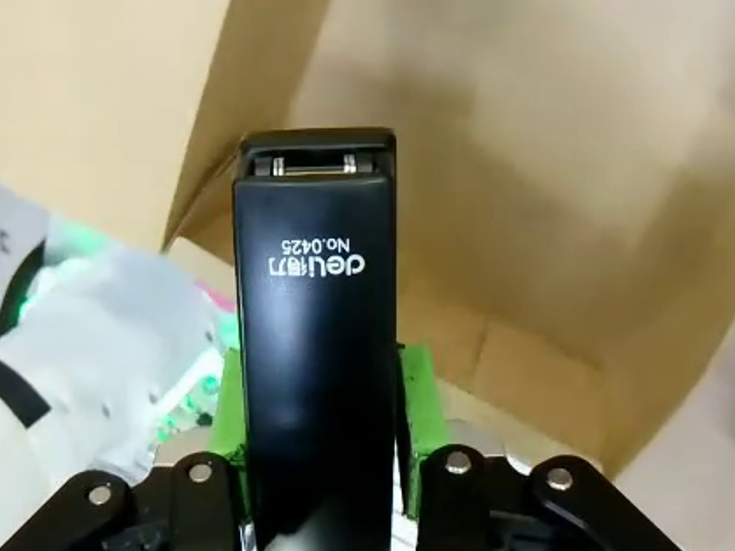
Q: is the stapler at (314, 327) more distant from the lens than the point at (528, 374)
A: No.
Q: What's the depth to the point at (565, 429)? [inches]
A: 8.9
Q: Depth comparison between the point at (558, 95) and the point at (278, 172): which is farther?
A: point at (558, 95)
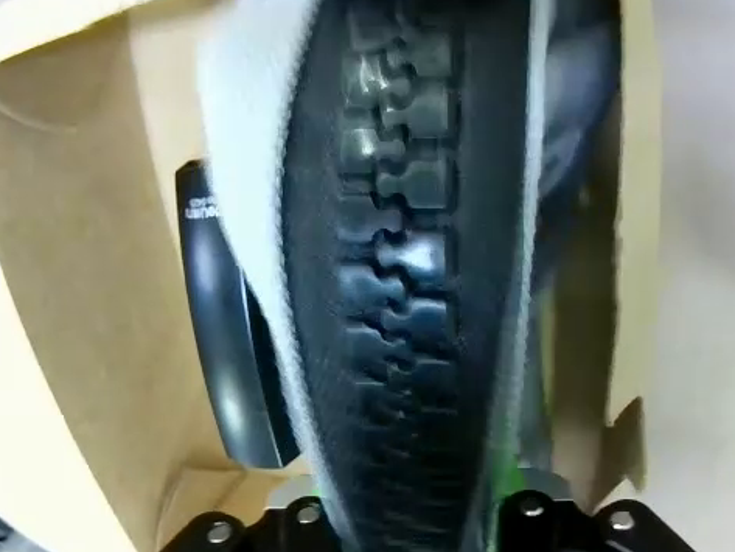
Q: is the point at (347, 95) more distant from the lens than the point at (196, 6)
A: No.
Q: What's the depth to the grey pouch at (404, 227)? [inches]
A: 2.7
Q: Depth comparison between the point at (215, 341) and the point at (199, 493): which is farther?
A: point at (199, 493)
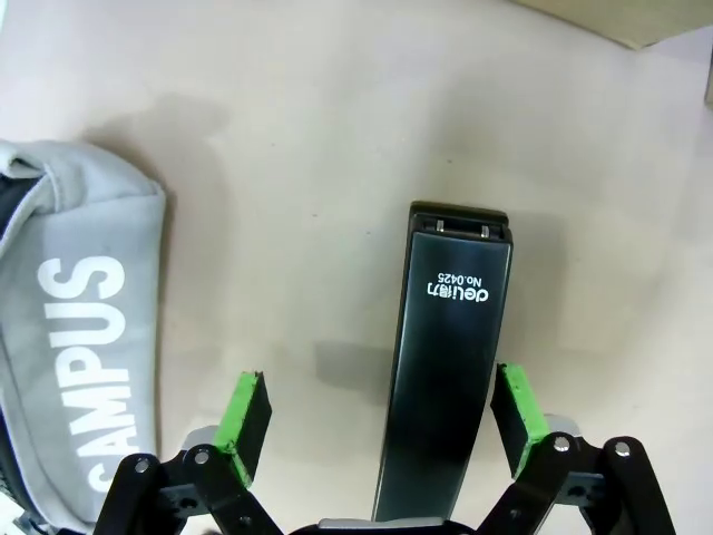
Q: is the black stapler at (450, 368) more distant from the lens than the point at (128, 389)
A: No.
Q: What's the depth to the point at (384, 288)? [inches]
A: 5.8
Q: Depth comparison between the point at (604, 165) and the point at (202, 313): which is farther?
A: point at (202, 313)
